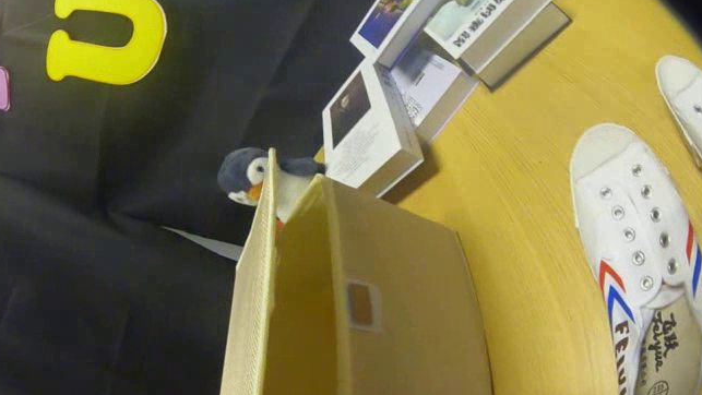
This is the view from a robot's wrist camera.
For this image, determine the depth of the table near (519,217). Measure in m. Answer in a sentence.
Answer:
Seen from the camera, the table near (519,217) lies at a depth of 0.323 m.
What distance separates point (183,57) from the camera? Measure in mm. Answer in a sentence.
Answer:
Looking through the camera, point (183,57) is about 714 mm away.
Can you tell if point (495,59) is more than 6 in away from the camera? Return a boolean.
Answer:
True
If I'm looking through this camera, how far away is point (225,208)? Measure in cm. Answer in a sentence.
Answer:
From where the picture was taken, point (225,208) is about 109.3 cm away.
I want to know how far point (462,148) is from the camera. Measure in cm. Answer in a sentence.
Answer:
Point (462,148) is at a depth of 42.8 cm.
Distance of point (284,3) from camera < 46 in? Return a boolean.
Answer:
True
